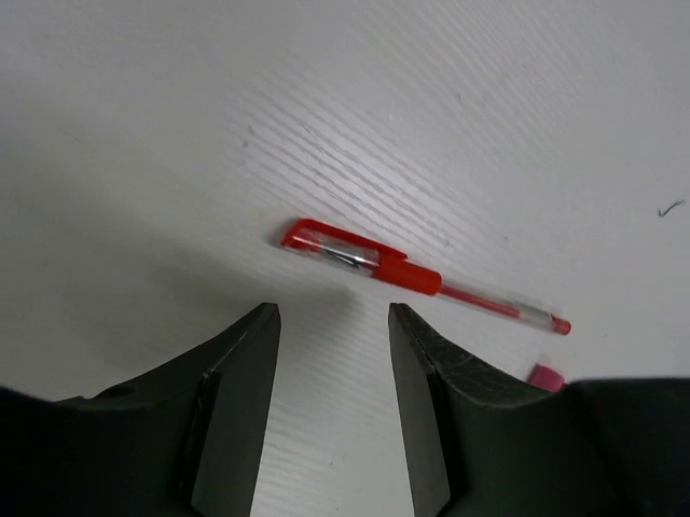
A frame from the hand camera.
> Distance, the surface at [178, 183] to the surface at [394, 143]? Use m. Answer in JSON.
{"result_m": 0.078}
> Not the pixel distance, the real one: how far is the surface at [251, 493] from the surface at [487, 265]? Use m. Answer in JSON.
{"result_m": 0.130}
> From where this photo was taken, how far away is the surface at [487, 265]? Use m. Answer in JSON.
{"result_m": 0.186}
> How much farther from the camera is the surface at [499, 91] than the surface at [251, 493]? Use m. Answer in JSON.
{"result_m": 0.059}
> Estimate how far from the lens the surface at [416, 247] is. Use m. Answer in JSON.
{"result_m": 0.171}
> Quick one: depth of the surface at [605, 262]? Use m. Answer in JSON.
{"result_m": 0.216}
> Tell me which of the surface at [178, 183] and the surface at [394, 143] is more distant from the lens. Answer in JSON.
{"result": "surface at [394, 143]"}
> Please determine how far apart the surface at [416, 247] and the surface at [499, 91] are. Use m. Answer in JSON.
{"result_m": 0.073}
